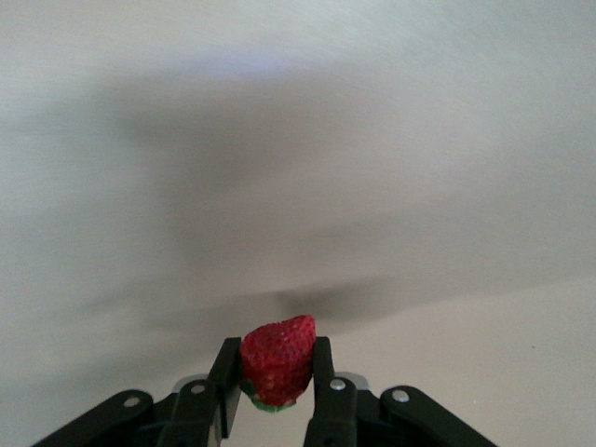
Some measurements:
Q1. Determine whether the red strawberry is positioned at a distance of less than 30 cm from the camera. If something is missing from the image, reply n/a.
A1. Yes

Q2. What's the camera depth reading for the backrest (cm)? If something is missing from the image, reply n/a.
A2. n/a

